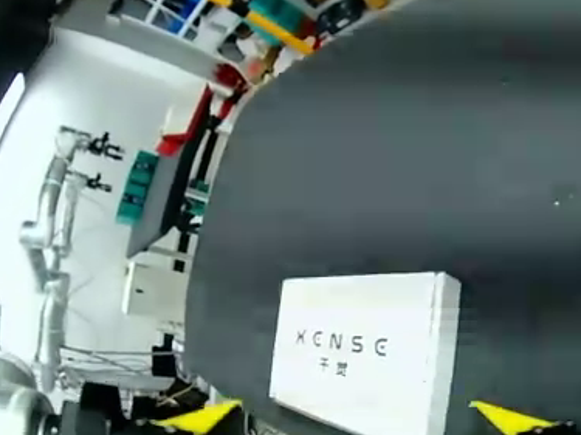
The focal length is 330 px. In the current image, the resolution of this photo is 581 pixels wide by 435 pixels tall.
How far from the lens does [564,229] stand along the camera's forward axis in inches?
7.36

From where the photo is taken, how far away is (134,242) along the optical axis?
1909mm

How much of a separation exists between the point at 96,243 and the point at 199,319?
2.646 metres

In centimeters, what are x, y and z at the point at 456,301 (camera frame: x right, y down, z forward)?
(13.8, 6.7, 23.9)

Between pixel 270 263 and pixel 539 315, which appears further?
pixel 270 263

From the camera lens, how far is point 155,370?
1.748 metres

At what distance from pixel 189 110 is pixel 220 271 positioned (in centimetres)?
103.5

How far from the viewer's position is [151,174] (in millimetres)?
2102

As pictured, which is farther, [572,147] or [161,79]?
[161,79]

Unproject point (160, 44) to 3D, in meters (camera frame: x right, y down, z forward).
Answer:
(-1.533, -2.011, 3.104)

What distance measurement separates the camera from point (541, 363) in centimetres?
16.6

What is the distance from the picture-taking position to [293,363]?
33.1 cm

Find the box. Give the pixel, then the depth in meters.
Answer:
[369,350], 0.257 meters

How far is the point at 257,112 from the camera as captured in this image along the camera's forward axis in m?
0.784

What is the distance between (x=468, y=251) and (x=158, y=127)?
3595 millimetres

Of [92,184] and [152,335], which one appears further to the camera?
[152,335]

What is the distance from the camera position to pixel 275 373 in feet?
1.156

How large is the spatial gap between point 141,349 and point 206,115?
7.904ft
